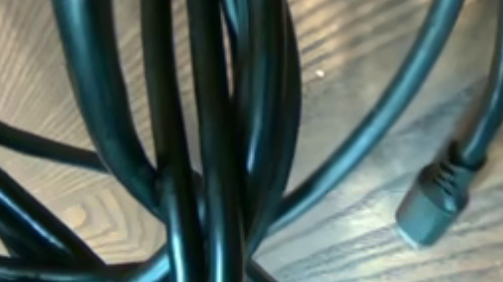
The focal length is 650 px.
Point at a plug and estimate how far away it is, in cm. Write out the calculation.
Location: (434, 203)
Opposite edges: (415, 180), (458, 213)
Apparent size = sqrt((458 - 415)^2 + (213 - 180)^2) = 54 px
Actual size: about 1.1 cm
Distance from the camera = focal length * actual size / apparent size = 650 * 1.1 / 54 = 13.2 cm
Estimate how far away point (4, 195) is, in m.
0.11
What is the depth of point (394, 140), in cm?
14.3
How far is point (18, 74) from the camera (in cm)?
26.6
